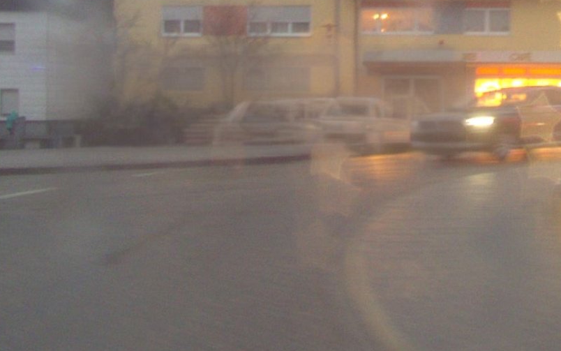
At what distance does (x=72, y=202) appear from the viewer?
1037 centimetres

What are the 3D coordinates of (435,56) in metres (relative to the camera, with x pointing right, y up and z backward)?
(6.79, 5.00, -29.68)

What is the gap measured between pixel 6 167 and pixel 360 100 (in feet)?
63.0

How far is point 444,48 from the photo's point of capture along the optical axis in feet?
100

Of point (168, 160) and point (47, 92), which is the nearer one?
point (168, 160)

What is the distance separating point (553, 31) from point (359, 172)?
21254 mm

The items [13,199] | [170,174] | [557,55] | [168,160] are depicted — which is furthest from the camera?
[557,55]

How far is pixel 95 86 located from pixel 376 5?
727 inches

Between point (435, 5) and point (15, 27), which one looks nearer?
point (435, 5)

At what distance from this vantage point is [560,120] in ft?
49.5

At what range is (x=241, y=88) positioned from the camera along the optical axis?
110 ft

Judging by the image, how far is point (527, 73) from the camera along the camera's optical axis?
3009 cm

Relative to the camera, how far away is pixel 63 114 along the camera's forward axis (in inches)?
1522

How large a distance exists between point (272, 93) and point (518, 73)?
37.9 feet

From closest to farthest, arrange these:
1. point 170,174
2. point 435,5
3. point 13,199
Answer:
1. point 13,199
2. point 170,174
3. point 435,5

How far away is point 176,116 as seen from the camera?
34.7m

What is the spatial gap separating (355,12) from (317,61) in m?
2.99

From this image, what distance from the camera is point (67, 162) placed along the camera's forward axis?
51.4 feet

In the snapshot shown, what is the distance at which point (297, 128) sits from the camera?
32.5 meters

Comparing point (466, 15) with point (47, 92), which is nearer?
point (466, 15)

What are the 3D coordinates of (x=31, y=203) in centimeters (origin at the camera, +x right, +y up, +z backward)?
(-344, -33, -1050)

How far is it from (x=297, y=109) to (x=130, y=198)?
22596 millimetres

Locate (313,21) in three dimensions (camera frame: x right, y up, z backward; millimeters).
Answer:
(1546, 6915, -31880)
